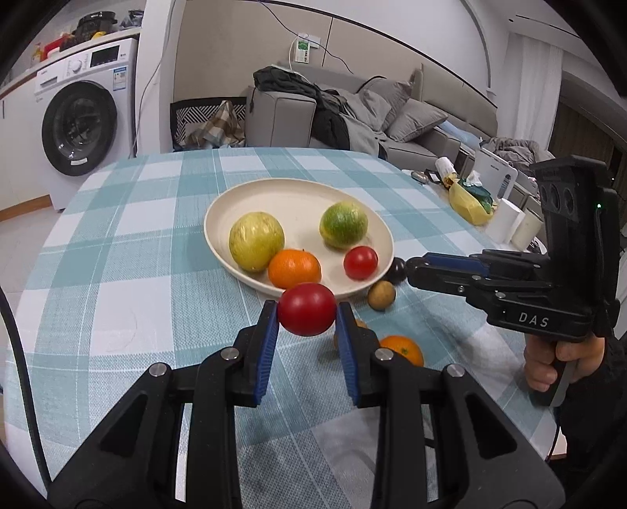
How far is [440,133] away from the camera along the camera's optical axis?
1.344 metres

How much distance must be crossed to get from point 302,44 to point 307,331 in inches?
70.16

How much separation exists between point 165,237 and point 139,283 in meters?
0.065

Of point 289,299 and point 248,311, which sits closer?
point 289,299

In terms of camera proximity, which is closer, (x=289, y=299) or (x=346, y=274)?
(x=289, y=299)

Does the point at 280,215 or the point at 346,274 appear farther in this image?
the point at 280,215

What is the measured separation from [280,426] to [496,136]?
379.4cm

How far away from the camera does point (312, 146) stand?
3.431ft

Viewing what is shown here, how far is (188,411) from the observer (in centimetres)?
11.1

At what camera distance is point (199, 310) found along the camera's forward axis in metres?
0.171

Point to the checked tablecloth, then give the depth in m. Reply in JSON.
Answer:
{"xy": [118, 274], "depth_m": 0.174}

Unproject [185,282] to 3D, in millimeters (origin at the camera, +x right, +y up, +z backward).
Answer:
(-105, -32, -189)

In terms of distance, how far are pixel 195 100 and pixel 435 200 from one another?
151.5cm

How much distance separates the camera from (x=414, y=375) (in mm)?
66

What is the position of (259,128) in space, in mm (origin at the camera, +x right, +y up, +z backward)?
(-237, 585, -1097)

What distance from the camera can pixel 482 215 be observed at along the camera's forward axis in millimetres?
582

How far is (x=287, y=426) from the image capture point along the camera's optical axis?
4.58 inches

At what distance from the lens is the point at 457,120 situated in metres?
1.920
